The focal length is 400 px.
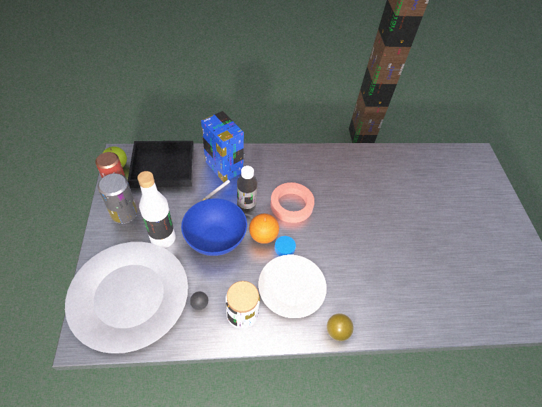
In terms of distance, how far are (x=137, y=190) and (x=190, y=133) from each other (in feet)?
3.629

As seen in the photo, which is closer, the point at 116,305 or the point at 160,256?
the point at 116,305

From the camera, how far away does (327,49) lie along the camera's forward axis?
2.653 m

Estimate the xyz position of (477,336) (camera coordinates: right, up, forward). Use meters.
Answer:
(0.457, -0.294, 0.888)

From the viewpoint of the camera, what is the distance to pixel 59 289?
1571mm

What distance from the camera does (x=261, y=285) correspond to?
91.1cm

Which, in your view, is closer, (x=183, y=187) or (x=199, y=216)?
(x=199, y=216)

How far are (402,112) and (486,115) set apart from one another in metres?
0.505

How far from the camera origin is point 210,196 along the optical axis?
1.061 meters

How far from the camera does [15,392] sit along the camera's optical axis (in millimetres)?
1350

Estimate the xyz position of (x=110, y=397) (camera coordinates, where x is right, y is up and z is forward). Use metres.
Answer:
(-0.541, -0.655, 1.359)

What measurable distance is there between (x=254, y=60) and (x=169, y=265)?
191.5cm

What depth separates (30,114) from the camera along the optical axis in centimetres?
212.3

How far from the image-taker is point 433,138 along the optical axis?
2218 mm

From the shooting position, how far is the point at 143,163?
1116 millimetres

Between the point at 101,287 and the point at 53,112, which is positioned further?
the point at 53,112

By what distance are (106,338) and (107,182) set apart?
0.340m
